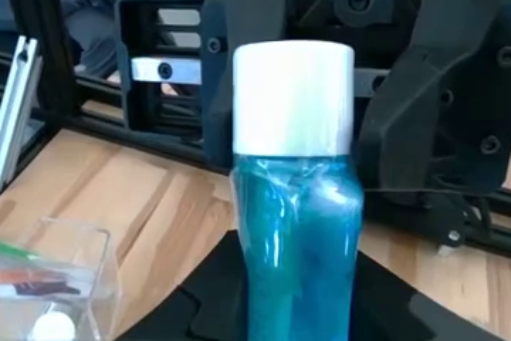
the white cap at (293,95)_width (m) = 0.02
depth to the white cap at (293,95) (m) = 0.09
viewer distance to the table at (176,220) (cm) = 43
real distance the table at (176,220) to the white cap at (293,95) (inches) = 14
